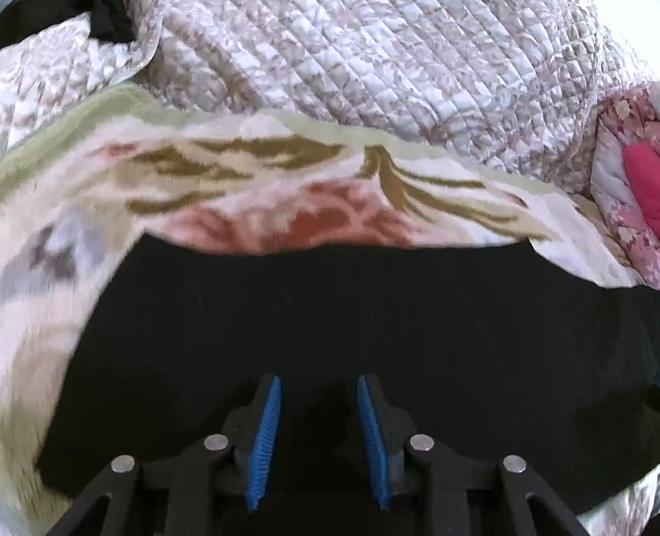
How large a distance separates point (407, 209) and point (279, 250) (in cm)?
15.1

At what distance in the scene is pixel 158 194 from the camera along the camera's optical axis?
0.681ft

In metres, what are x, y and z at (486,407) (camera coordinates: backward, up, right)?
(-0.141, -0.071, 0.084)

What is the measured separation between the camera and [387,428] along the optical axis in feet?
0.27

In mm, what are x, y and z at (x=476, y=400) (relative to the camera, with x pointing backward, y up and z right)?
(-143, -67, 78)

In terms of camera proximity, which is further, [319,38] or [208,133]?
[319,38]

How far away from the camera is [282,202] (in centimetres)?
26.5

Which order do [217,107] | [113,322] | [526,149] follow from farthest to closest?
[526,149] > [217,107] > [113,322]

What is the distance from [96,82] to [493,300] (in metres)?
0.49

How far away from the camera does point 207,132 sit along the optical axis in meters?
0.28

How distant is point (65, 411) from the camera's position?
9.1 cm

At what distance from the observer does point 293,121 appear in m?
0.37

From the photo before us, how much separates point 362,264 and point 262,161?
0.565 feet

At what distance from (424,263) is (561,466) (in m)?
0.16

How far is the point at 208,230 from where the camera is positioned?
0.22 metres

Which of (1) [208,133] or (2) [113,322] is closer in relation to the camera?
(2) [113,322]

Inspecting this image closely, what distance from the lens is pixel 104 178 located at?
192 mm

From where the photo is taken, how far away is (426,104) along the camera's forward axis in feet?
1.39

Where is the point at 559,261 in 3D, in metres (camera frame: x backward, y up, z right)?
(-0.283, 0.014, 0.255)

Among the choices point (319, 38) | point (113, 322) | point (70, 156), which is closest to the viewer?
point (113, 322)

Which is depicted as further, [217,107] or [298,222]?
[217,107]

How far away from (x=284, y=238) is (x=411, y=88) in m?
0.35

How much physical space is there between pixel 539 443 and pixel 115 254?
271 millimetres
